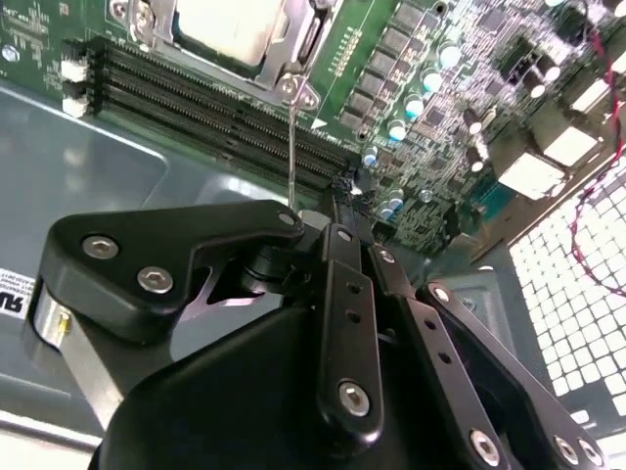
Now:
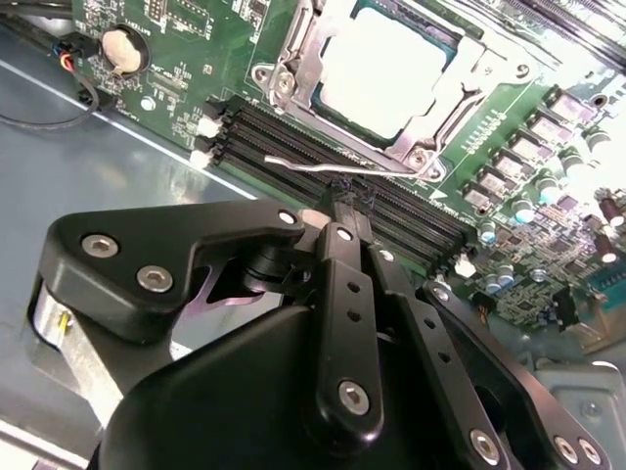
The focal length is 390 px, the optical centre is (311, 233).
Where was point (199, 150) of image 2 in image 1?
[69, 98]
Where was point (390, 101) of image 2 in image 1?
[248, 25]
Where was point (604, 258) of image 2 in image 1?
[473, 168]
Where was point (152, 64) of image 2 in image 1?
[3, 7]
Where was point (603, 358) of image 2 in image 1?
[484, 264]
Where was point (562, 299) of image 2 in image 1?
[449, 216]
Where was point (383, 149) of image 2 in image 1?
[253, 78]
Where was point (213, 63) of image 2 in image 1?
[68, 1]
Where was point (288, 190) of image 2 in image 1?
[177, 136]
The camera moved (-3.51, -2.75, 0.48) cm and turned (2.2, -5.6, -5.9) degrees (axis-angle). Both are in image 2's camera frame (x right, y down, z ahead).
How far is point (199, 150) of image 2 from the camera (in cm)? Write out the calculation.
Match in image 1: (69, 98)
Lens distortion: small
Without the rotation = (69, 98) rotated by (-2.2, 5.6, 5.9) degrees = (135, 100)
Parallax in x = 135 - 199 = -64 px
Pixels from centre = 135 - 311 = -176 px
Depth = (focal length * move right - pixels from centre * move ahead) / parallax = (390 * (-3.51) - (-176) * 0.48) / (-64) = (-1368.9 - (-84.48)) / (-64) = -1284.42 / (-64) = 20.1 cm
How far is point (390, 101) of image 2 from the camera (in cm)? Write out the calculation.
Match in image 1: (248, 25)
Lens distortion: small
Without the rotation = (248, 25) rotated by (-2.2, 5.6, 5.9) degrees = (308, 42)
Parallax in x = 308 - 390 = -82 px
Pixels from centre = 308 - 311 = -3 px
Depth = (focal length * move right - pixels from centre * move ahead) / parallax = (390 * (-3.51) - (-3) * 0.48) / (-82) = (-1368.9 - (-1.44)) / (-82) = -1367.46 / (-82) = 16.7 cm
